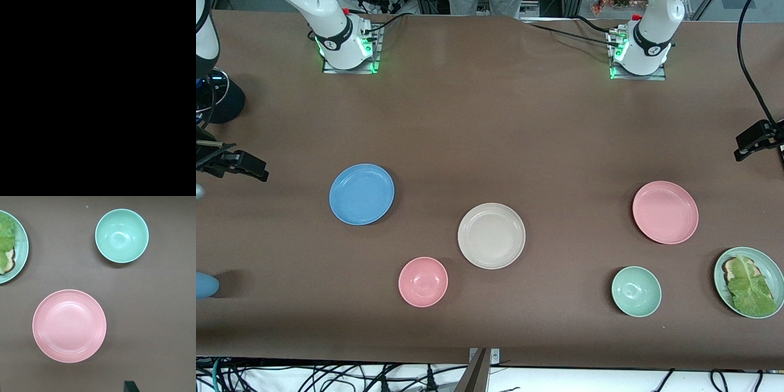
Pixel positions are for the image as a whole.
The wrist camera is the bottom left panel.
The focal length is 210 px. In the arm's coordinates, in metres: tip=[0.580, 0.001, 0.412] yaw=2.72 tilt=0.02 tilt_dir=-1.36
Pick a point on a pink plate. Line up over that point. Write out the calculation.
Pink plate: pixel (69, 325)
Where the gripper would land: (74, 318)
Gap right in the picture ≈ -0.012 m
Gap up in the picture ≈ -0.021 m
Picture right, in the arm's axes = (cos(yaw), sin(yaw)) = (cos(2.72), sin(2.72)) = (-0.912, 0.409)
Picture up, in the arm's axes = (-sin(yaw), cos(yaw)) = (-0.409, -0.912)
Move = gap right × picture right + gap up × picture up = -0.012 × (-0.912, 0.409) + (-0.021) × (-0.409, -0.912) = (0.020, 0.014) m
Goal = tip + move = (0.580, 0.001) + (0.020, 0.014) = (0.600, 0.015) m
Distance to move = √(0.020² + 0.014²) = 0.024 m
Lined up before moving (within 0.02 m)? 0.024 ≥ 0.02, so no
